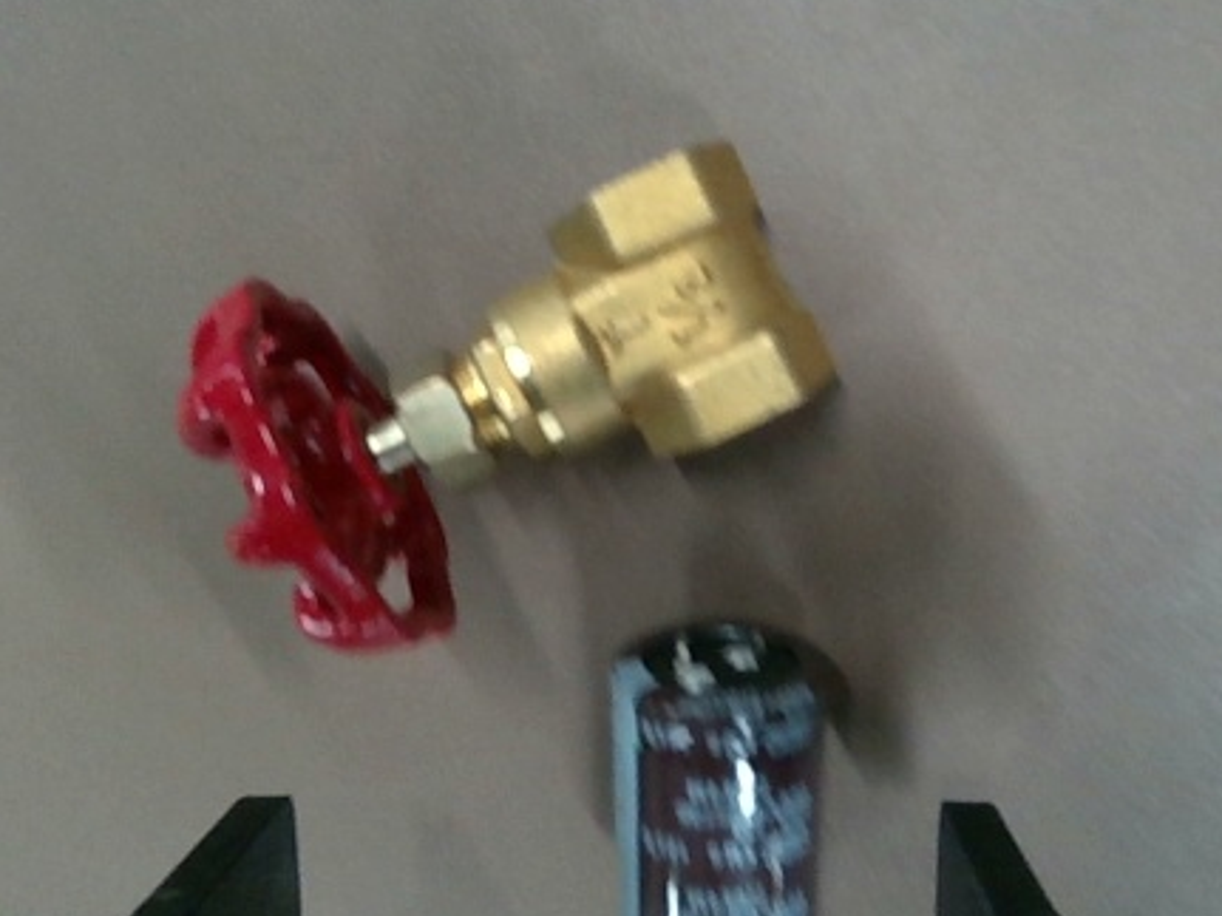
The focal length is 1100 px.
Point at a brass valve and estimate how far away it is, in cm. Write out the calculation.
Pixel: (667, 333)
Endpoints: (373, 450), (774, 262)
Apparent span = sqrt((774 - 373)^2 + (450 - 262)^2) = 443 px
Physical span: about 5.7 cm
Distance = focal length * physical span / apparent span = 1100 * 5.7 / 443 = 14.2 cm
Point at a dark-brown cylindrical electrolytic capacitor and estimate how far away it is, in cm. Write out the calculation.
Pixel: (718, 701)
Endpoints: (616, 816), (817, 816)
Apparent span = 817 - 616 = 201 px
Physical span: about 2.8 cm
Distance = focal length * physical span / apparent span = 1100 * 2.8 / 201 = 15.3 cm
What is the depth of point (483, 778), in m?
0.18
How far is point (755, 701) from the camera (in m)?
0.14
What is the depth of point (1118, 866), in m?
0.17
